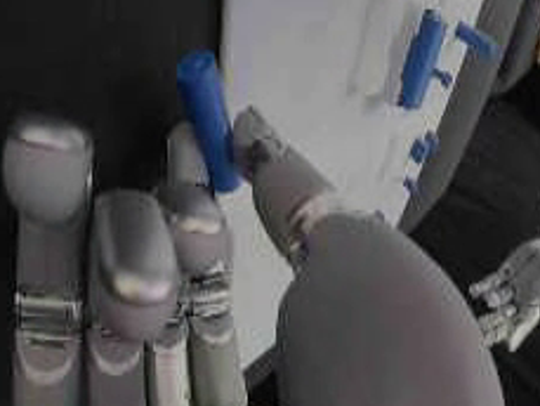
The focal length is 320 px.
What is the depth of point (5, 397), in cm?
14.4
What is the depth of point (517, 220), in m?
1.37
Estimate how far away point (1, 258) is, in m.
0.11
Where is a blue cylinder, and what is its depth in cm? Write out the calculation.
Pixel: (423, 55)
Endpoints: (406, 108), (435, 13)
Span in the image = √((435 − 406)² + (108 − 13)²) = 99 px
Real span ≈ 6.0 cm
Depth = focal length × real span ÷ span in the image = 320 × 6.0 ÷ 99 = 19.4 cm
